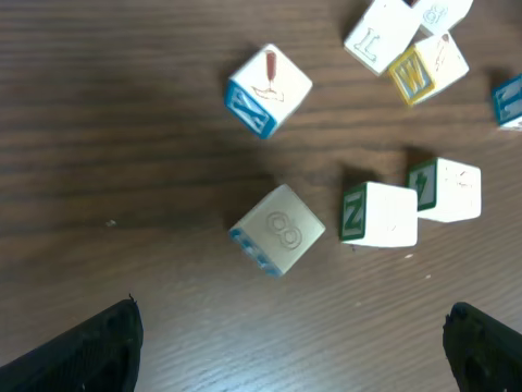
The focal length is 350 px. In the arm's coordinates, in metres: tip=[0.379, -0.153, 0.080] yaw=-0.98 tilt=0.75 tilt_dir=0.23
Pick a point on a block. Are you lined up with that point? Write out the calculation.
Block: at (277, 228)
Spot straight below the gripper: (235, 303)
Error right in the picture ≈ 0.012 m
Error up in the picture ≈ 0.034 m
Picture right, in the arm's axes = (cos(yaw), sin(yaw)) = (cos(-0.98), sin(-0.98)) = (0.557, -0.830)
Picture up, in the arm's axes = (-sin(yaw), cos(yaw)) = (0.830, 0.557)
Move = error right × picture right + error up × picture up = 0.012 × (0.557, -0.830) + 0.034 × (0.830, 0.557) = (0.035, 0.009) m
New position = tip + move = (0.379, -0.153) + (0.035, 0.009) = (0.414, -0.144) m
Distance to move = √(0.035² + 0.009²) = 0.036 m
Lined up (within 0.02 m)? 0.036 ≥ 0.02, so no
